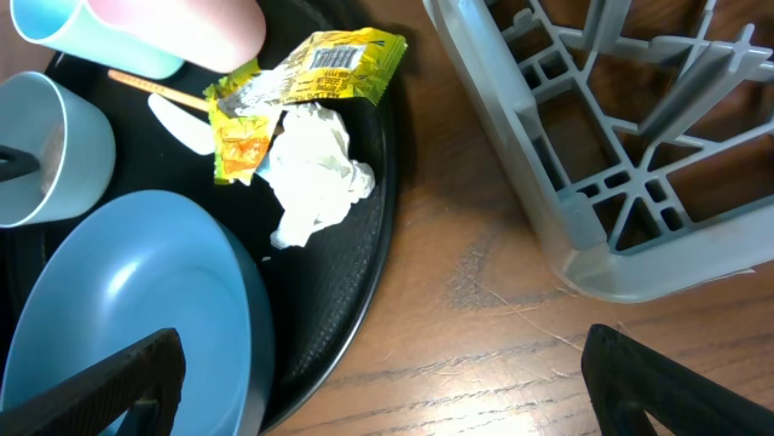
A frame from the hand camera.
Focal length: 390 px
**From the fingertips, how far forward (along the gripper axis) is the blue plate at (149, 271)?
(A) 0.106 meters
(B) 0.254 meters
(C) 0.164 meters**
C

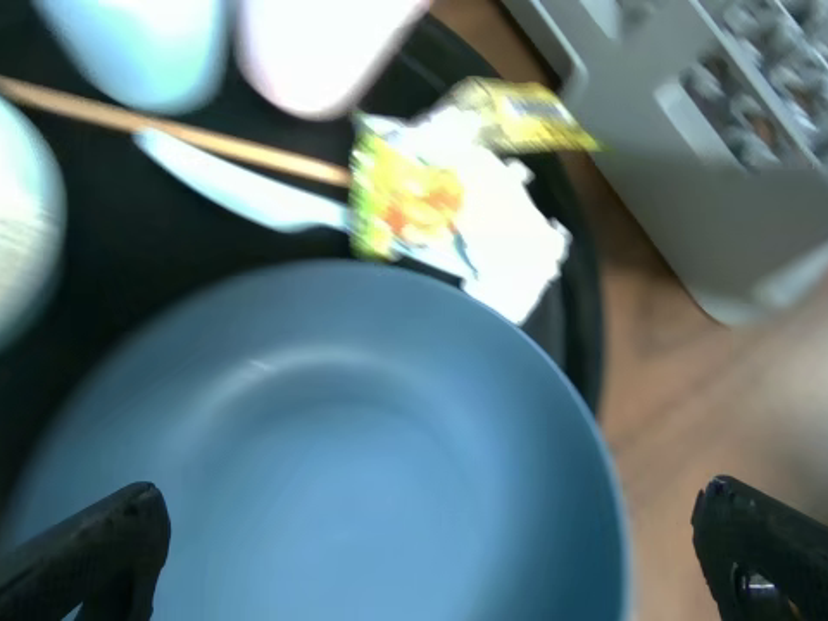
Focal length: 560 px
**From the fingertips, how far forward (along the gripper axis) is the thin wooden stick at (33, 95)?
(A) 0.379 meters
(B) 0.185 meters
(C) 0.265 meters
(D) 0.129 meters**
B

